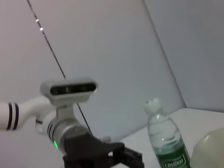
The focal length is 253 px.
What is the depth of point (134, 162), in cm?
37.8
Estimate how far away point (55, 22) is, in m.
0.803
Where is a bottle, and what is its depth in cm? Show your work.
Pixel: (168, 151)
Opposite edges: (153, 150), (182, 139)
Span in pixels = sqrt((182 - 153)^2 + (150 - 139)^2) = 31 px
True span ≈ 5.7 cm
Depth = focal length * true span / span in pixels = 253 * 5.7 / 31 = 46.5 cm
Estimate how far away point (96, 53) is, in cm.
84.6
